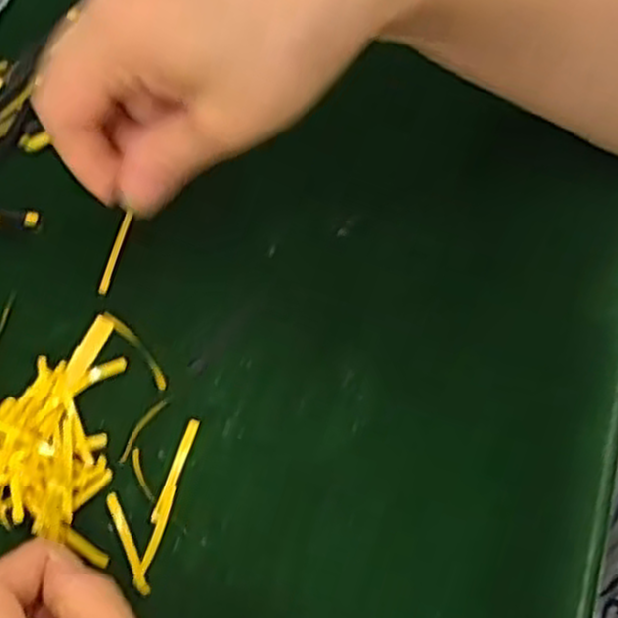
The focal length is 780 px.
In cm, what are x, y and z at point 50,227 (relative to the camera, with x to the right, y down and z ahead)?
(-10.4, -2.9, 32.4)

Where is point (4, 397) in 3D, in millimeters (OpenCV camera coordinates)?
(-117, 36, 295)

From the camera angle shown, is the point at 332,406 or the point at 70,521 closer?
the point at 70,521

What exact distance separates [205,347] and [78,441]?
6.0 cm

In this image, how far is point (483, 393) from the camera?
11.82 inches

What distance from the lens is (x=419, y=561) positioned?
0.269m

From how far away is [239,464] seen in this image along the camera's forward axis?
0.284 metres

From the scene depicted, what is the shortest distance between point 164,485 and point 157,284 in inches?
3.25

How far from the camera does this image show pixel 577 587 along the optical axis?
0.268 m

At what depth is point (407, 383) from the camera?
30.3 cm

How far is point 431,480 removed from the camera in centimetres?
28.3

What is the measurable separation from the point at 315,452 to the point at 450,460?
51mm

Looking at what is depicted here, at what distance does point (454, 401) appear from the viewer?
29.8cm

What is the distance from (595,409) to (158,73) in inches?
7.73

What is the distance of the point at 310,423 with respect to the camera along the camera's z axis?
29.3 centimetres

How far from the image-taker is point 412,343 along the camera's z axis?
31.2 cm

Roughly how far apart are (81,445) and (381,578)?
122 mm

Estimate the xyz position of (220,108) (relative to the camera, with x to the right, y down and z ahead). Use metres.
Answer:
(-0.027, -0.059, 0.257)
